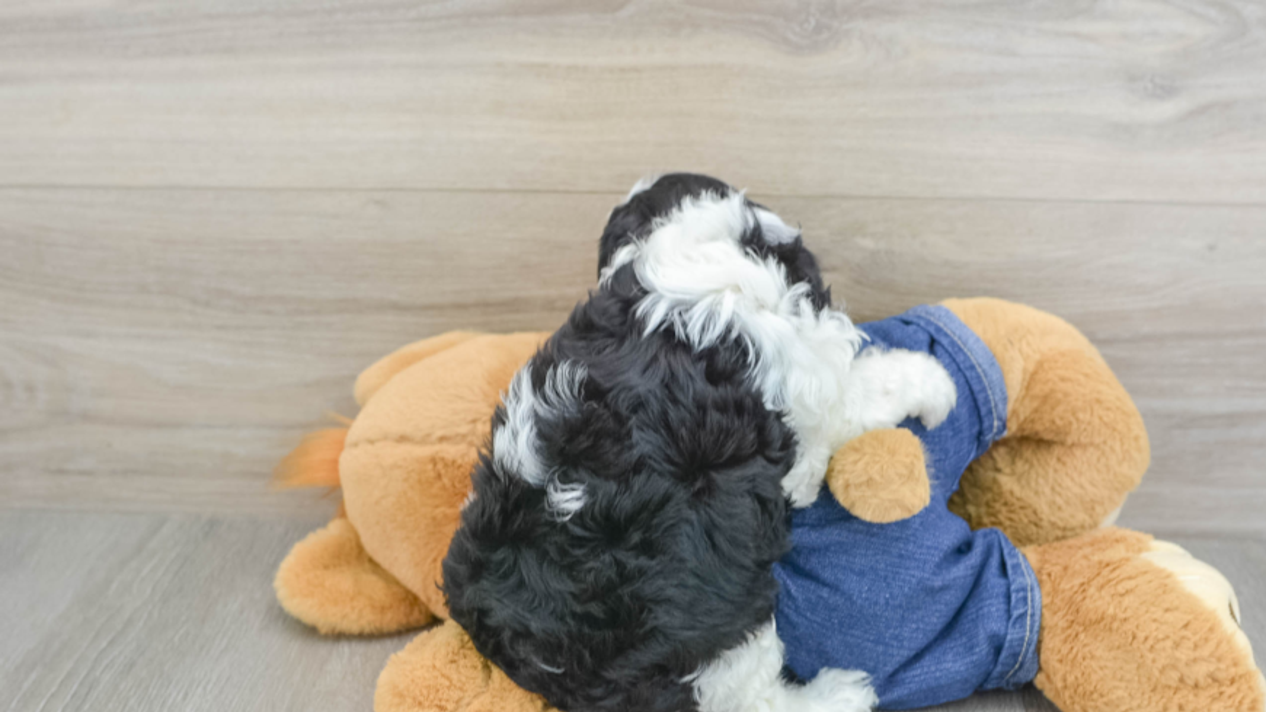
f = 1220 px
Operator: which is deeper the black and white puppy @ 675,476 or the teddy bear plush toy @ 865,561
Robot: The teddy bear plush toy is farther.
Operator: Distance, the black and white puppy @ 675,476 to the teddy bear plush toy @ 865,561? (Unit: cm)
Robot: Approximately 15.1cm.
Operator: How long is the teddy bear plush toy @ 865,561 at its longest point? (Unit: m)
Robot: close to 0.531m
